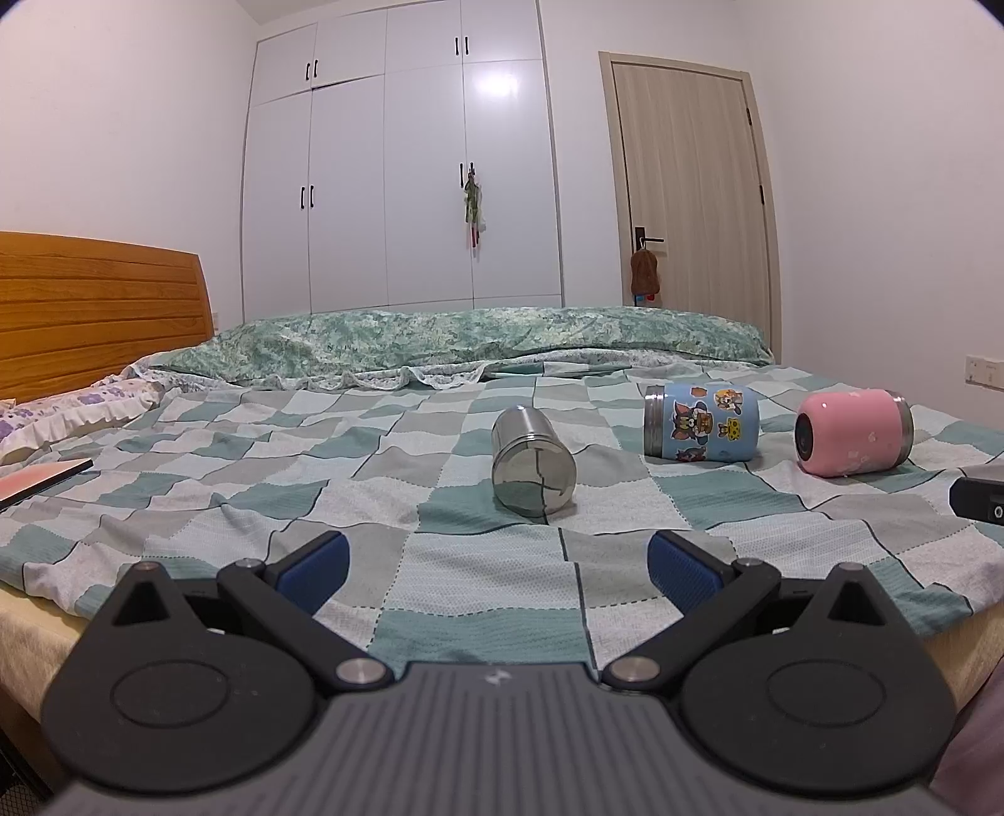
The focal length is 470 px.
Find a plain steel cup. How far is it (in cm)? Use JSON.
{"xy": [533, 459], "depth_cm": 34.9}
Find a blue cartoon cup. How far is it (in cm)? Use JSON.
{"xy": [703, 422], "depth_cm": 42.0}
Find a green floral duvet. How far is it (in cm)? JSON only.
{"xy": [470, 343], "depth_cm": 113.5}
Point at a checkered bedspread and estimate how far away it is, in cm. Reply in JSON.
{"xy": [440, 565], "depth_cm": 26.6}
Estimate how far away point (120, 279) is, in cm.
123.7
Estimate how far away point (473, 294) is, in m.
2.25
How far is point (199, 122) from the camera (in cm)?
163.2
